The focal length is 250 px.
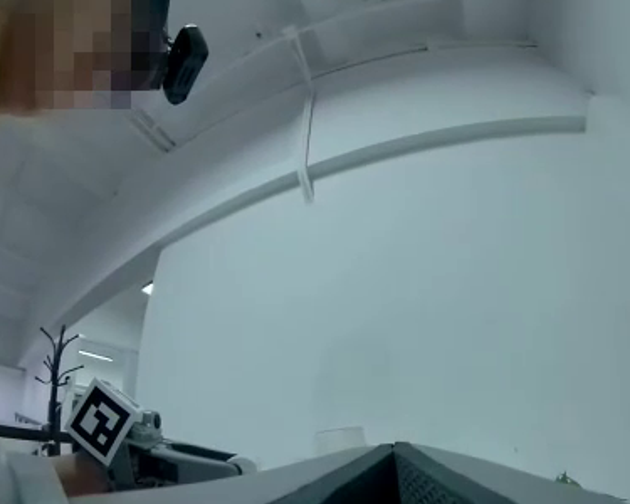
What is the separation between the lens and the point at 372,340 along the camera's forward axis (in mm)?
678

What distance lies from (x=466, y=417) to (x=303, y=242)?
2.651 ft

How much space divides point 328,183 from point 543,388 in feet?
3.535

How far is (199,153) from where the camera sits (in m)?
1.980

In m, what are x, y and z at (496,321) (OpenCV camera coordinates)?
(0.472, 0.167, 0.536)

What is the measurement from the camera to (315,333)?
0.778 metres

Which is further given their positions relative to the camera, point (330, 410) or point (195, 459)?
point (330, 410)

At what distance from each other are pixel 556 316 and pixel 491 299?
19.3cm

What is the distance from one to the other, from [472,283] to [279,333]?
2.091ft

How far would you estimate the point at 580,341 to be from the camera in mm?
390

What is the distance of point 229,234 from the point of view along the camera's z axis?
1.276 meters

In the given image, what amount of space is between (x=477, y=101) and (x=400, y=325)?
1.078 metres

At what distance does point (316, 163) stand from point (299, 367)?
2.757ft

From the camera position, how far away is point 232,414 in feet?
2.544

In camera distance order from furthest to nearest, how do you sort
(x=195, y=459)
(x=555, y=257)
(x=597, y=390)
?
(x=555, y=257) → (x=597, y=390) → (x=195, y=459)

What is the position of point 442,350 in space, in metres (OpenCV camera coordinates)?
(0.327, 0.251, 0.568)

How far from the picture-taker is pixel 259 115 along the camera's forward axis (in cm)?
181.6

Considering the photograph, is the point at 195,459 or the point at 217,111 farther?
the point at 217,111

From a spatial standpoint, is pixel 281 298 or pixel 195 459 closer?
pixel 195 459

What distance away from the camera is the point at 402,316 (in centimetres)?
67.3

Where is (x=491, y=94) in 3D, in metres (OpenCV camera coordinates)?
(0.744, -0.797, 0.970)

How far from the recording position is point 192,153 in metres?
2.065

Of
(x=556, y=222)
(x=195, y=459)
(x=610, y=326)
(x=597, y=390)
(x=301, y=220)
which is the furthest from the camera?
(x=301, y=220)
